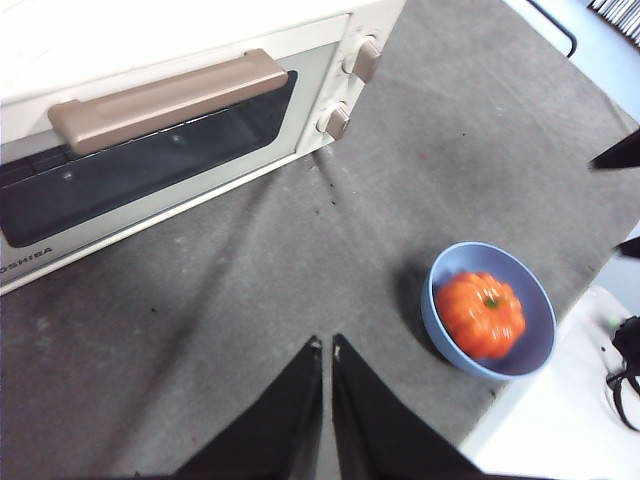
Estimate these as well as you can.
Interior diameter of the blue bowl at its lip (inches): 5.2 inches
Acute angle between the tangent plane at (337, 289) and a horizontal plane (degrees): 0°
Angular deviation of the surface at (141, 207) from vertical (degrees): 3°
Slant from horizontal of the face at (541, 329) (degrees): 68°
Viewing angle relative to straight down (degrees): 35°
